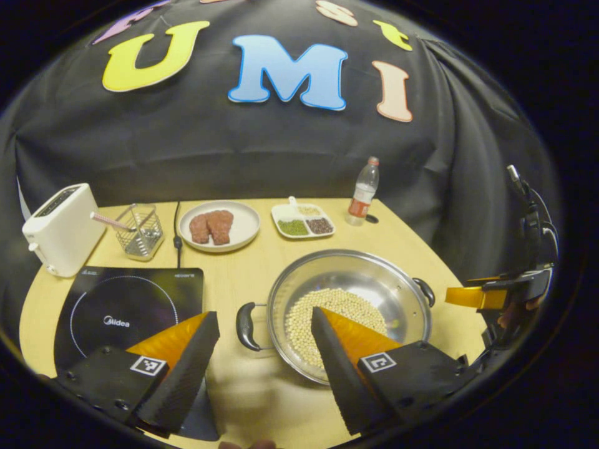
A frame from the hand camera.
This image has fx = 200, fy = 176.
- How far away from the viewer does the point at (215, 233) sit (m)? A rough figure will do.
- 0.45 meters
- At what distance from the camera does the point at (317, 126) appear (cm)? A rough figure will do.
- 57 centimeters
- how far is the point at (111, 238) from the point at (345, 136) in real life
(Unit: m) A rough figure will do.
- 0.83 meters
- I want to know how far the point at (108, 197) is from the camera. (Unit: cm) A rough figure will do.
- 46 centimeters
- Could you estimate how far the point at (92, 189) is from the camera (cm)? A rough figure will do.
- 40 centimeters
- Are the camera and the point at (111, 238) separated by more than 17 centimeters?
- Yes
